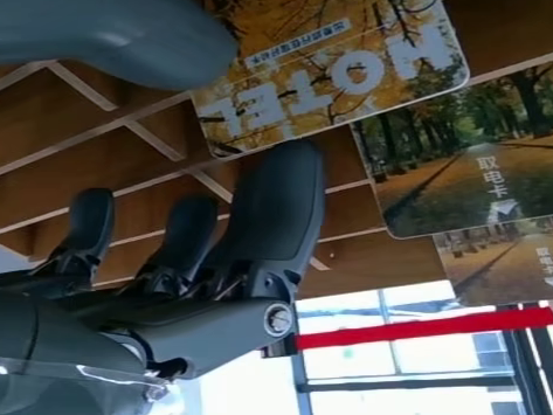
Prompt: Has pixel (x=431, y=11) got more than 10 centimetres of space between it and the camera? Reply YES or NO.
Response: NO

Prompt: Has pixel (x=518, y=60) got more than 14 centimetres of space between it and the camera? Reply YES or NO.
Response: NO

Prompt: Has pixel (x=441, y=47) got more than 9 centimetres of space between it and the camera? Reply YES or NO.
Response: NO

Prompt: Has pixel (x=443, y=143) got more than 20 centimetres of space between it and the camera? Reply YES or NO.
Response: NO

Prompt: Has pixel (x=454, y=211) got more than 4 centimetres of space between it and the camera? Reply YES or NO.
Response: YES

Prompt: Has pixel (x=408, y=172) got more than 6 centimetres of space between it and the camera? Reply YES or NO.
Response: YES

